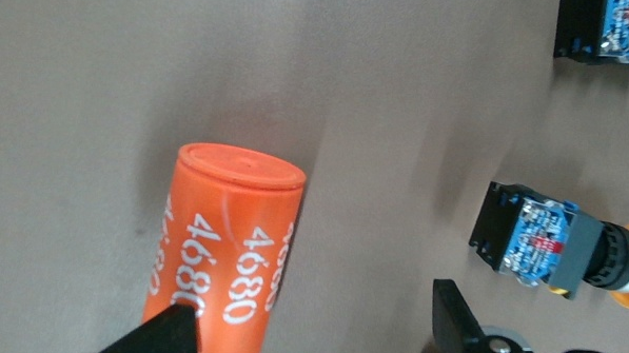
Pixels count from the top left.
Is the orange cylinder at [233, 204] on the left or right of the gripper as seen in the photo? Left!
